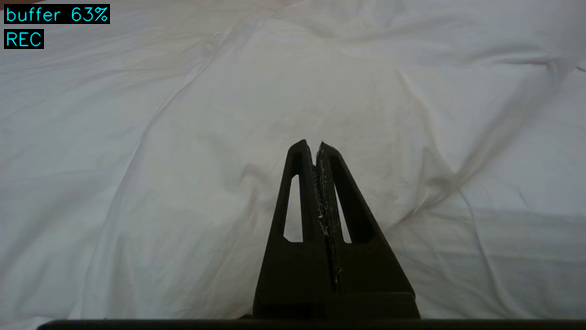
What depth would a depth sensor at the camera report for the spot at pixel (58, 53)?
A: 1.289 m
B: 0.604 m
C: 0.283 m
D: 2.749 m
B
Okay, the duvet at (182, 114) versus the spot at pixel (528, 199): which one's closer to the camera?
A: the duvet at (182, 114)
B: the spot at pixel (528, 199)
A
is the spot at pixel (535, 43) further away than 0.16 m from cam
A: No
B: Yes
B
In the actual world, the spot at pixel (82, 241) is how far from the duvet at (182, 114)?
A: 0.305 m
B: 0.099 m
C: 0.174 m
C
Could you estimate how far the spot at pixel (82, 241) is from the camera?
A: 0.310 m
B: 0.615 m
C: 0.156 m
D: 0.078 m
A
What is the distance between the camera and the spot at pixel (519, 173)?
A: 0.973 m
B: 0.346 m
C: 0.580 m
B
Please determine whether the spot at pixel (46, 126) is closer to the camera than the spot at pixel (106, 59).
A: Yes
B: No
A
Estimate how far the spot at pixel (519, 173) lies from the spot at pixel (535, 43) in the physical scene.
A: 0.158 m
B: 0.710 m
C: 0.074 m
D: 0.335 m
A
